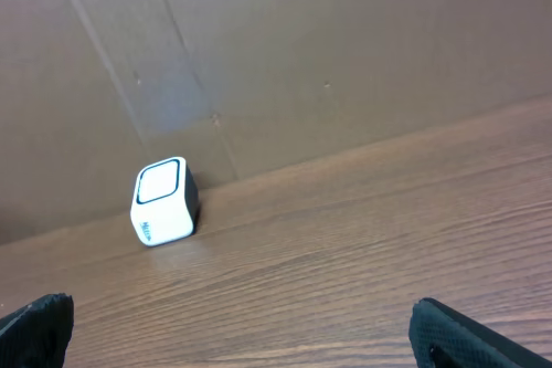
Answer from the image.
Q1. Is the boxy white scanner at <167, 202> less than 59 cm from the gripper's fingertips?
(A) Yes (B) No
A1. A

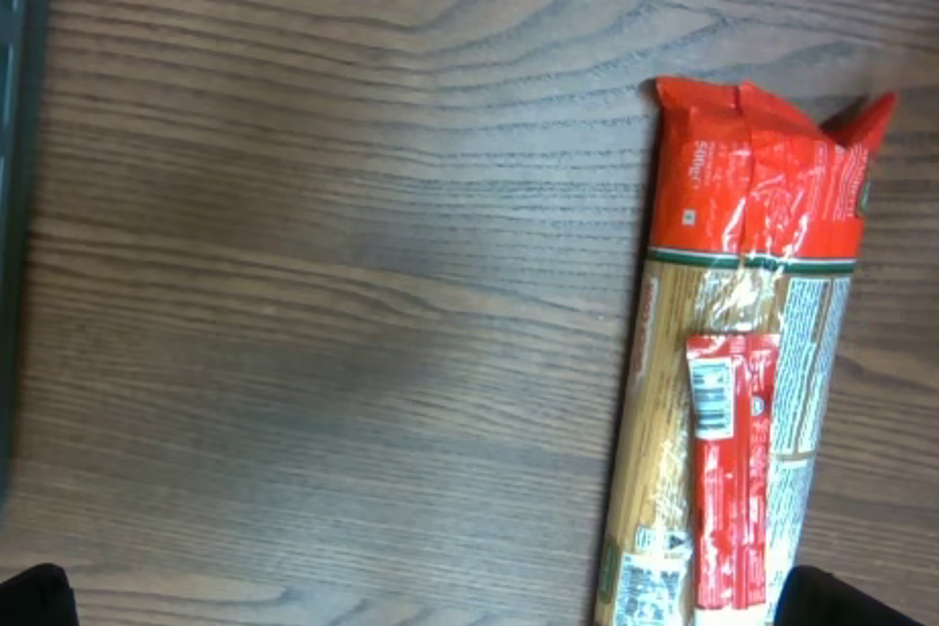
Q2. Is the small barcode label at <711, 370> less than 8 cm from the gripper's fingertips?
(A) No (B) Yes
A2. A

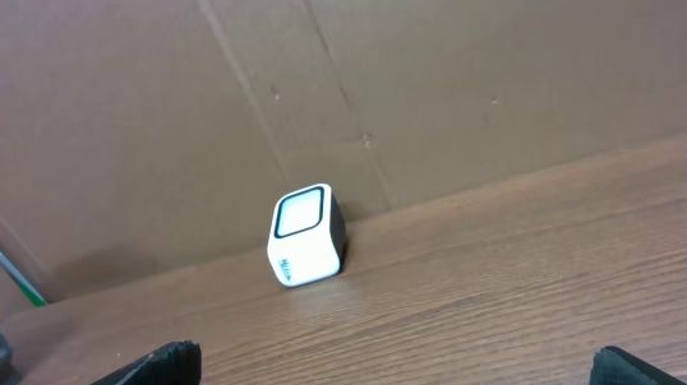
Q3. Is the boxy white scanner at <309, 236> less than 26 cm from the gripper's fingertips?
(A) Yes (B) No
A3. B

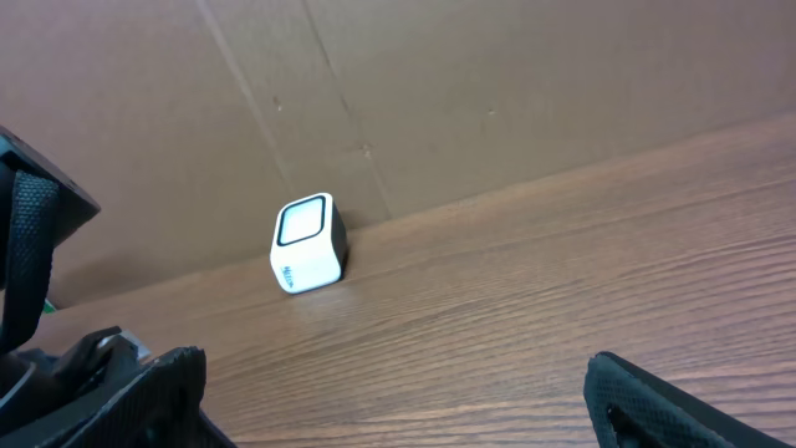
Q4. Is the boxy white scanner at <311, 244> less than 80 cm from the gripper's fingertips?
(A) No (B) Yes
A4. B

